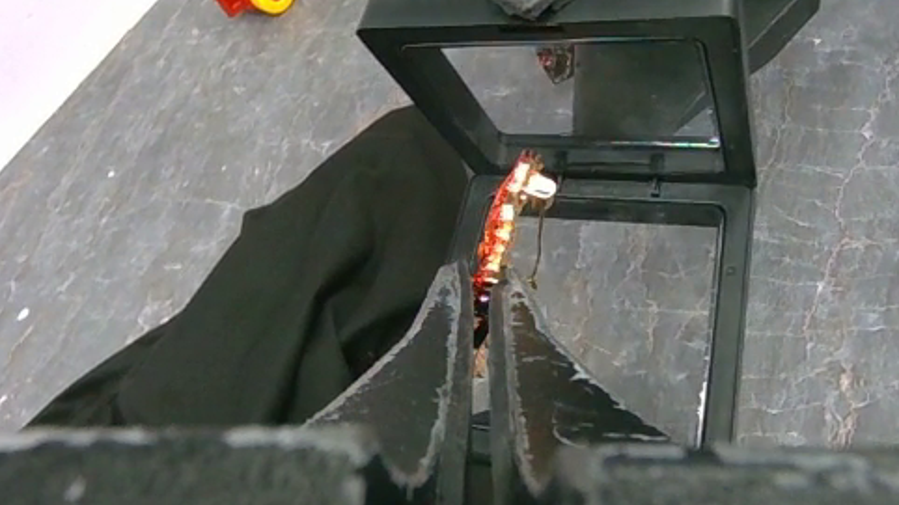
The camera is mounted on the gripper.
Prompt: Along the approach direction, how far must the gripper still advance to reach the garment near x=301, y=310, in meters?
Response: The garment near x=301, y=310: 0.08m.

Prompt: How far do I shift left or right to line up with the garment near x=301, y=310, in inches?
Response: Best guess: 3in to the left.

